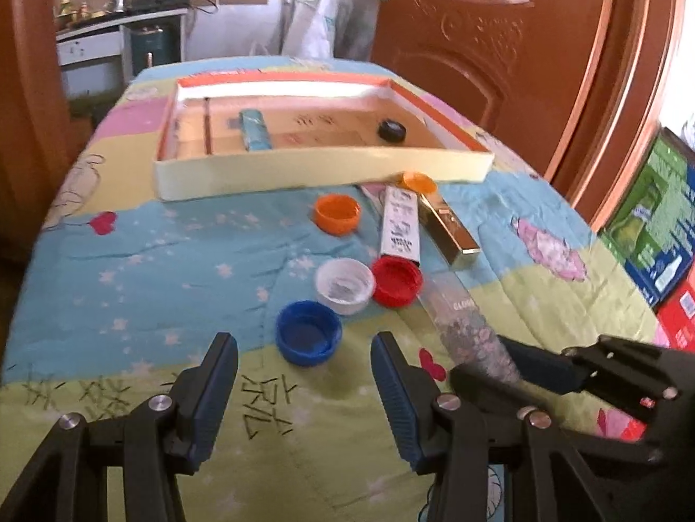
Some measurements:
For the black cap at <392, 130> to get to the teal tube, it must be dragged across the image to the left.
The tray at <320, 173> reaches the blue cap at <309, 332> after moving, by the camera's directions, 0.9 cm left, 9.8 cm down and 8.2 cm back.
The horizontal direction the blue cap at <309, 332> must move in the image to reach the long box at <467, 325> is right.
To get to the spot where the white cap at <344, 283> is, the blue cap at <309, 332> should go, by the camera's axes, 1.9 cm right, 2.2 cm up and 1.6 cm forward.
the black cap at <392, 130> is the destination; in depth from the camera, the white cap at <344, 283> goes farther
